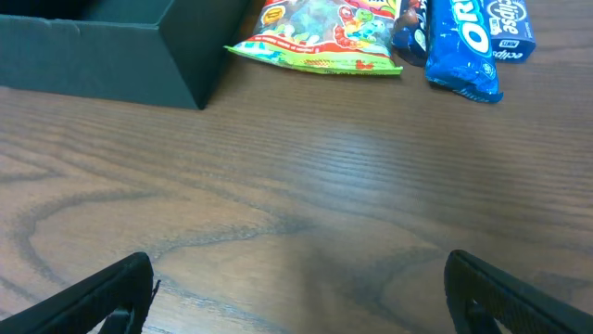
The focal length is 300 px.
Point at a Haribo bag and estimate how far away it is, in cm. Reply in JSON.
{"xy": [320, 36], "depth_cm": 25.9}
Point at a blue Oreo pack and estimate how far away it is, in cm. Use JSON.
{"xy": [460, 64], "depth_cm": 21.8}
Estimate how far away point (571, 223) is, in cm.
18.5
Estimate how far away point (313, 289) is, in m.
0.175
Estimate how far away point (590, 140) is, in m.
0.213
